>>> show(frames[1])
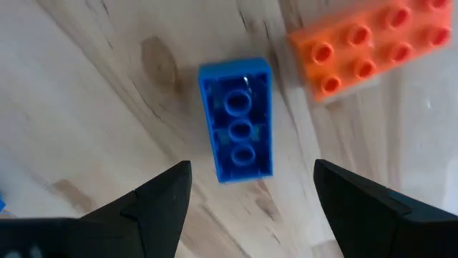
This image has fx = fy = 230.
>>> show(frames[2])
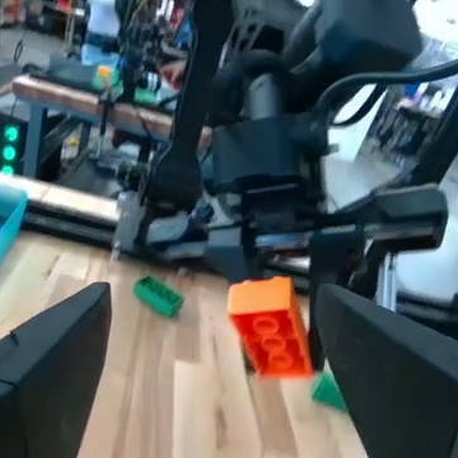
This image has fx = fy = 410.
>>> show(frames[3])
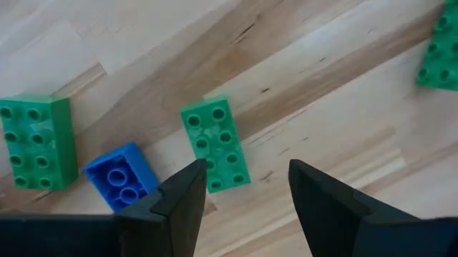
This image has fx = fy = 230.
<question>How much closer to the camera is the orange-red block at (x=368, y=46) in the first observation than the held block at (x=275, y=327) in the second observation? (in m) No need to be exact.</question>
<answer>0.11 m</answer>
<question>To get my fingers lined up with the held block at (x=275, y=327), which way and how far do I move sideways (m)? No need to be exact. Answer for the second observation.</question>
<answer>right by 0.04 m</answer>
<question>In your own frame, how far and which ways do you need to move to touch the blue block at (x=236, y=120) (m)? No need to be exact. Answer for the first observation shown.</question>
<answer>left by 0.01 m, up by 0.02 m, forward by 0.01 m</answer>
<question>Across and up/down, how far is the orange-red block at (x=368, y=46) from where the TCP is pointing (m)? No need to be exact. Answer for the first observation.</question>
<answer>right by 0.05 m, up by 0.05 m</answer>
